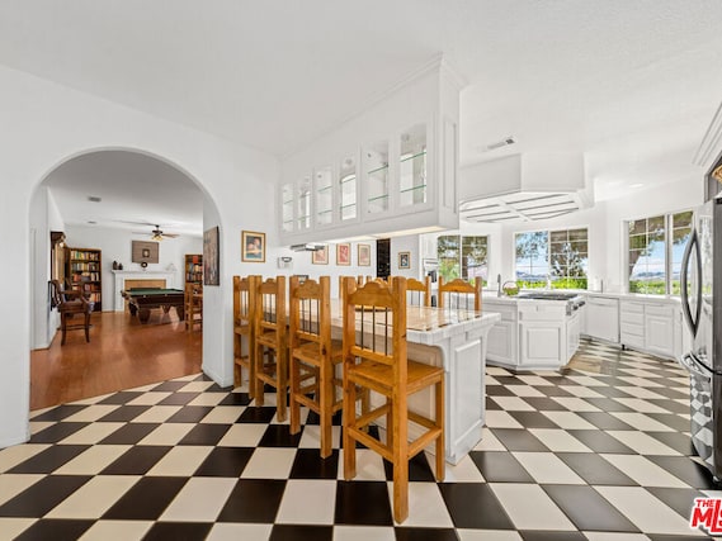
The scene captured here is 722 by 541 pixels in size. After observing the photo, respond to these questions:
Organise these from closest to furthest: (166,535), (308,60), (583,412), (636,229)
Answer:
(166,535)
(308,60)
(583,412)
(636,229)

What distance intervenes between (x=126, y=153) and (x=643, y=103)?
5.02 metres

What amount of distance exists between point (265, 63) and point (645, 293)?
629 centimetres

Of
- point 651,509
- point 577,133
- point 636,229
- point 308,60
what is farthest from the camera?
point 636,229

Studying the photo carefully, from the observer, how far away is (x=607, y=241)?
559 centimetres

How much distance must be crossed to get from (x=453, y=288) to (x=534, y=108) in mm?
1652

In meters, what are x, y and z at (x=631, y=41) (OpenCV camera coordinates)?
(1.57, -1.35, 1.89)

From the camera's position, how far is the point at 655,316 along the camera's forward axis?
435 centimetres

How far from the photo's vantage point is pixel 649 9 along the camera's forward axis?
1.66m

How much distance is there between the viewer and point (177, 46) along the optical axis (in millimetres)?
1800

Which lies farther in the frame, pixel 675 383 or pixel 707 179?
pixel 675 383

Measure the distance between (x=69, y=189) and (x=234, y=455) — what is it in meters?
5.50

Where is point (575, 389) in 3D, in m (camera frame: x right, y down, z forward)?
(2.06, 1.15, 3.09)

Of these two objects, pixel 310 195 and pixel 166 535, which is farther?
pixel 310 195

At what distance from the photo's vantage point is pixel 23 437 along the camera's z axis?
1.94 m

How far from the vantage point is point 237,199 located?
3.16 meters

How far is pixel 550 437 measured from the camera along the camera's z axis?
2.19 metres

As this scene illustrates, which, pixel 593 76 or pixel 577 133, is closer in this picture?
pixel 593 76

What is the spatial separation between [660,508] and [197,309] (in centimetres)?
717

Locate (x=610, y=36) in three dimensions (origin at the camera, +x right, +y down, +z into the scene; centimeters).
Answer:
(143, -135, 184)

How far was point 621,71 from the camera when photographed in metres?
2.18

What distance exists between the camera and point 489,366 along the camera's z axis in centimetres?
383

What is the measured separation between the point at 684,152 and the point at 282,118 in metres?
4.43
